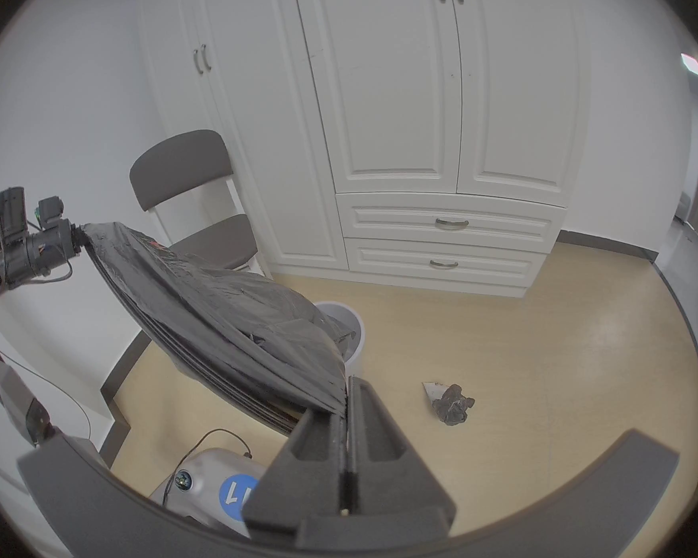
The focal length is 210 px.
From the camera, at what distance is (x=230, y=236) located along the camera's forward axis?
1.958 feet

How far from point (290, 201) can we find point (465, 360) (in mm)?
872

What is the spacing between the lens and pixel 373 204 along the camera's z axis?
2.229ft

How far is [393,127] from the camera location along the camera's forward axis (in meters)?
0.49

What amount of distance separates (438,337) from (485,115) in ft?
2.38

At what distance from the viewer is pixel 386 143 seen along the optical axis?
53.1 centimetres

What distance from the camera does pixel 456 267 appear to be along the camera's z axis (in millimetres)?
759

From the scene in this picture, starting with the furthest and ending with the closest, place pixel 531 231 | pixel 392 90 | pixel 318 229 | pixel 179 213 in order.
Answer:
pixel 179 213
pixel 318 229
pixel 531 231
pixel 392 90

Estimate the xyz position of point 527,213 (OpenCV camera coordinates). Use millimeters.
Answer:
(574, -207, 520)

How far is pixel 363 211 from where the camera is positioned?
709 millimetres

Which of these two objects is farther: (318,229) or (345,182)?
(318,229)

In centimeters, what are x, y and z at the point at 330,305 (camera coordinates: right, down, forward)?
(-5.4, 7.9, 60.2)

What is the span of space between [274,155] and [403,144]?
44.2 cm

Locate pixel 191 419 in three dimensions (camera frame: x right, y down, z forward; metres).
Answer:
(-0.592, 0.536, 0.564)

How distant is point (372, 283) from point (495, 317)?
558mm

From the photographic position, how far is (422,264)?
2.629ft

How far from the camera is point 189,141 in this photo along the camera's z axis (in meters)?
0.52

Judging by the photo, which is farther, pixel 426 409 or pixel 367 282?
pixel 367 282

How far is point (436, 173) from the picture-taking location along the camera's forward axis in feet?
1.80

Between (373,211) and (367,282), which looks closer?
(373,211)

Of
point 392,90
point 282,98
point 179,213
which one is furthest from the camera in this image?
point 179,213

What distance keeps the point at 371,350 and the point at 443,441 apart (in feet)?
1.25

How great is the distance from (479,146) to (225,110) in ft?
2.78
